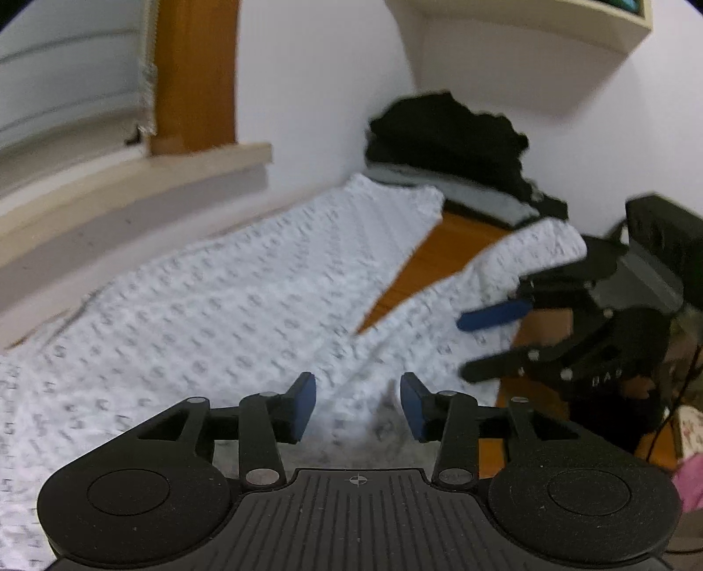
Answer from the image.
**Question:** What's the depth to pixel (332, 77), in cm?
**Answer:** 46.1 centimeters

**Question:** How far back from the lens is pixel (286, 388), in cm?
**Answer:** 18.7 centimeters

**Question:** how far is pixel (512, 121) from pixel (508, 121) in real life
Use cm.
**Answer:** 10.5 centimeters

